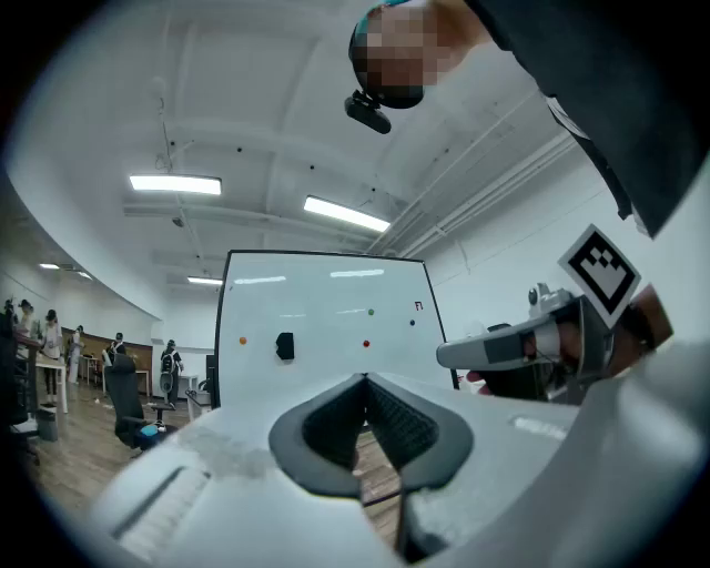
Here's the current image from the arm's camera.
shallower of the point at <233, 394> and the point at <372, 131>: the point at <233, 394>
the point at <493, 243> → the point at <233, 298> length: 3.32 m
nearer the camera, the point at <344, 201> or the point at <233, 298>: the point at <233, 298>
viewer distance to the point at <202, 281>: 2.57 m
